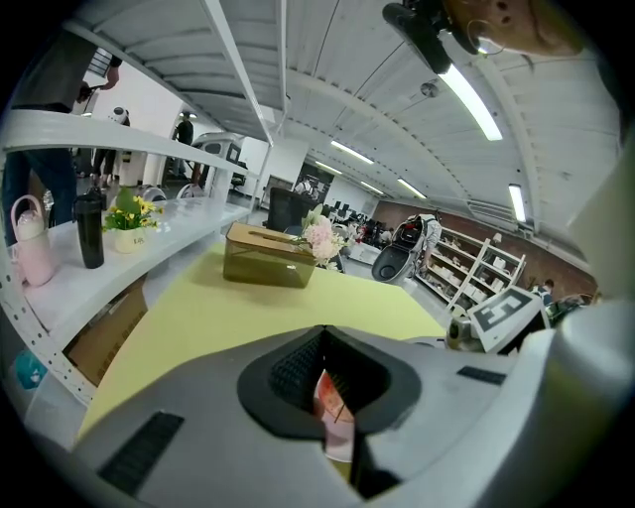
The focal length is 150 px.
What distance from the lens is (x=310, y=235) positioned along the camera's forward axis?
0.287 meters

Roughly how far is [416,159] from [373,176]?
185.5 centimetres

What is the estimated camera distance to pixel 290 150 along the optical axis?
175.75 inches

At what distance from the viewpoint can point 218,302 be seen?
0.752ft

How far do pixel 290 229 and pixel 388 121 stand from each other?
287.3cm

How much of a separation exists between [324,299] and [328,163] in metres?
5.231

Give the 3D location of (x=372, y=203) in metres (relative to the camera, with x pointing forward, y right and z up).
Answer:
(5.001, 1.838, 1.682)

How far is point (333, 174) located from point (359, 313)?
17.309ft

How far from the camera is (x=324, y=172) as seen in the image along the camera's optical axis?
15.802ft

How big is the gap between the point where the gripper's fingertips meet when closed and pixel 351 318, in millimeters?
260

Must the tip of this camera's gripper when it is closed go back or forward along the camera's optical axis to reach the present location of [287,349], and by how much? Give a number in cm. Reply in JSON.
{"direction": "back", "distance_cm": 3.9}

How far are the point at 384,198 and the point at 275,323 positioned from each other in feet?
18.959

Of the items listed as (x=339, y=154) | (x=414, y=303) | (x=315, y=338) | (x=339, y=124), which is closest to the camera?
(x=315, y=338)

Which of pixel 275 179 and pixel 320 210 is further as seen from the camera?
pixel 275 179

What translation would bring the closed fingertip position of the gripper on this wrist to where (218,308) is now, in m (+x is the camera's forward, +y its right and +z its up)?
(0.109, -0.183, -0.045)

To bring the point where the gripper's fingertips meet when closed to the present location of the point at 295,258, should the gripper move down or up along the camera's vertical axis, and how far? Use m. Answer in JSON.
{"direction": "up", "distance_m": 0.038}

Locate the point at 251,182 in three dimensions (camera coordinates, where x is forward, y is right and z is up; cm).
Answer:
(464.0, -239.3, 240.4)

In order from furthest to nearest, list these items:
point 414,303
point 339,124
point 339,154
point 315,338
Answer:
point 339,154
point 339,124
point 414,303
point 315,338

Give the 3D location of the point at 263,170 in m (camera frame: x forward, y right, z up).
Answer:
(1.552, -0.665, 0.946)

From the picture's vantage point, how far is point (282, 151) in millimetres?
4438

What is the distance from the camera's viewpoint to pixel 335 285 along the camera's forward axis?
462 millimetres

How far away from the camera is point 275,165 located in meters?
4.588

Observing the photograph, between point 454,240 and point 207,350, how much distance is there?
527.8cm

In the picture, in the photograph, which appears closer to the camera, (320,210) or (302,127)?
(320,210)

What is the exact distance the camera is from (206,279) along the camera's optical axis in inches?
10.29

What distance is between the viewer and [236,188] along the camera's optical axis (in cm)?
469.2

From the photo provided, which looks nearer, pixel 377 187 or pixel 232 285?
pixel 232 285
